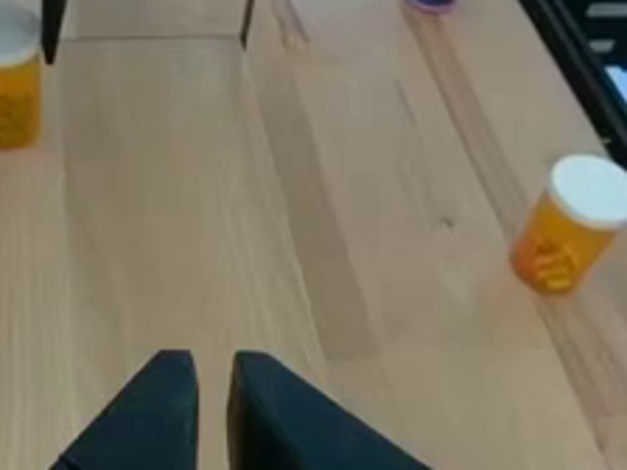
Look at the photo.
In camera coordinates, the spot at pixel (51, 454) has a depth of 36.0 cm.
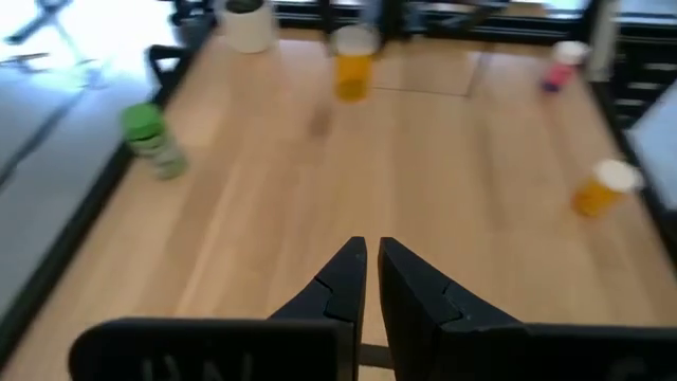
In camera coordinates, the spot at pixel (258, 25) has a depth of 62.5 cm.
